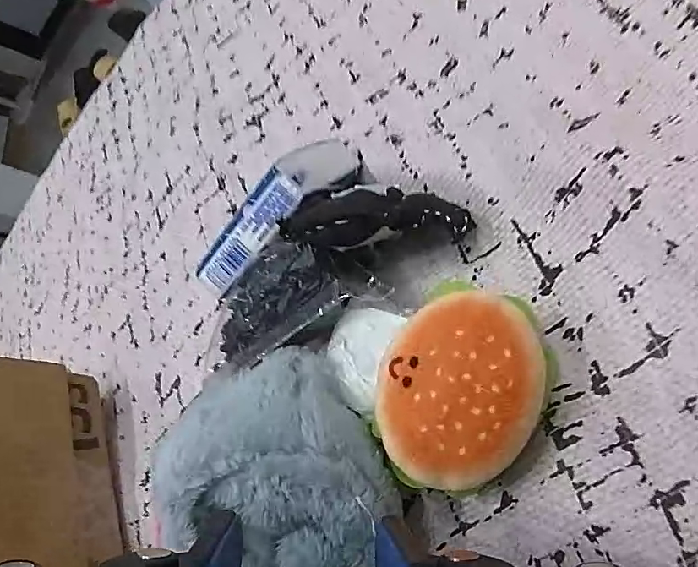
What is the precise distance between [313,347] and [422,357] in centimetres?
5.5

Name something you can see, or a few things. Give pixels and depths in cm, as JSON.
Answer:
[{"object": "burger plush", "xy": [457, 394], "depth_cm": 16.8}, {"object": "cardboard box", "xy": [9, 461], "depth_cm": 28.2}]

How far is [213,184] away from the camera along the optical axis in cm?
36.7

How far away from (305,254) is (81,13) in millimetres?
3034

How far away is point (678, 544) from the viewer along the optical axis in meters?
0.142

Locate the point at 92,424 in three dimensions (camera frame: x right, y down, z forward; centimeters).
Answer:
(-15.0, 8.0, 34.1)

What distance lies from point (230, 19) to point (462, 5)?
215 mm

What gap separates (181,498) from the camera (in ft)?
0.526

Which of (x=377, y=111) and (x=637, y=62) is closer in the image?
(x=637, y=62)

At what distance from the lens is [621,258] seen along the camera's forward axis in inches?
7.13

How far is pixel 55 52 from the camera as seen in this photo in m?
2.812

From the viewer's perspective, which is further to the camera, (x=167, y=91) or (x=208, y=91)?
(x=167, y=91)

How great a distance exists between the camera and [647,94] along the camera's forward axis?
0.187 meters

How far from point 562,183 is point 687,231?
0.160 feet

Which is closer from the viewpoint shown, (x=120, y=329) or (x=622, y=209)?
(x=622, y=209)

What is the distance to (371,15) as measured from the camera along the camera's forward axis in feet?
1.017

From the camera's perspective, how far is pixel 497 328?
17.1 cm

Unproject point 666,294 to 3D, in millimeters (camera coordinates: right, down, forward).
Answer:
(92, 0, 167)
